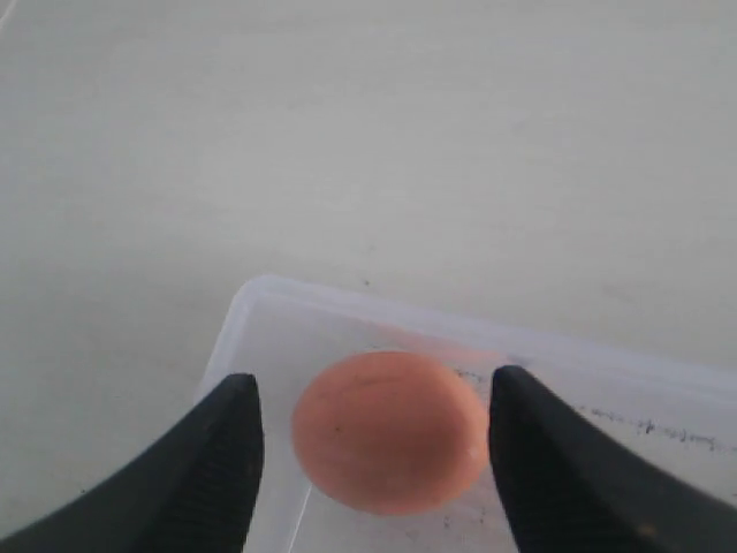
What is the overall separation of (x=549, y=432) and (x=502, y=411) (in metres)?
0.022

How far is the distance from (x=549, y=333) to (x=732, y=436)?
0.171ft

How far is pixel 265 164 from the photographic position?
27.0 centimetres

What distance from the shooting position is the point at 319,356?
21.2 centimetres

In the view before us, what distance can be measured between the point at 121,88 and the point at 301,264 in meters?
0.209

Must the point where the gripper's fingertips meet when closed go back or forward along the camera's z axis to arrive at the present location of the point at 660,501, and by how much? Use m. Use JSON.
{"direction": "back", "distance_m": 0.051}

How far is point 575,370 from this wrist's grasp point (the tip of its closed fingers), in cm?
7.6

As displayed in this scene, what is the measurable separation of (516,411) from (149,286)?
218 millimetres

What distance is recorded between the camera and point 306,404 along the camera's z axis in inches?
6.35

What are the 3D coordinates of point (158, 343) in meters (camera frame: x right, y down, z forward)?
(-0.093, 0.040, 0.256)

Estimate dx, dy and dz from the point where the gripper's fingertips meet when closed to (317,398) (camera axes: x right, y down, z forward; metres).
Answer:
(-0.015, 0.007, 0.039)

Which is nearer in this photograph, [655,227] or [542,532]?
[542,532]

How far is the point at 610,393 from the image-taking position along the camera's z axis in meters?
0.160

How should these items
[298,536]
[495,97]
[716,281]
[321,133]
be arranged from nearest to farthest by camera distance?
1. [716,281]
2. [298,536]
3. [495,97]
4. [321,133]

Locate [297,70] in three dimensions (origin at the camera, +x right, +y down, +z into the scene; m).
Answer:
(-0.034, -0.092, 0.286)

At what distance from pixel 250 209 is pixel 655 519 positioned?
22.1 centimetres

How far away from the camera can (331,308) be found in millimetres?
219

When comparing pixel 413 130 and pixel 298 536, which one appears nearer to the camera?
pixel 298 536

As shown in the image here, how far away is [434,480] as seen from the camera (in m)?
0.138

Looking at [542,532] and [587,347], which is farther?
[587,347]

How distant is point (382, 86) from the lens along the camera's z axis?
253 millimetres

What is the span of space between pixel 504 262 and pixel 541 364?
0.037m

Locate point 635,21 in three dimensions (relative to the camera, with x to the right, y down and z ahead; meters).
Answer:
(0.097, -0.084, 0.206)

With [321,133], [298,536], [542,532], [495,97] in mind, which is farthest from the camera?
[321,133]

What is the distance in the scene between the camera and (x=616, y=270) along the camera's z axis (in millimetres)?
174

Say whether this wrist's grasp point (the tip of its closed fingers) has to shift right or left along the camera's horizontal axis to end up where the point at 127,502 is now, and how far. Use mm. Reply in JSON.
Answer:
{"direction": "left", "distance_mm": 32}

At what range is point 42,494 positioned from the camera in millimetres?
255
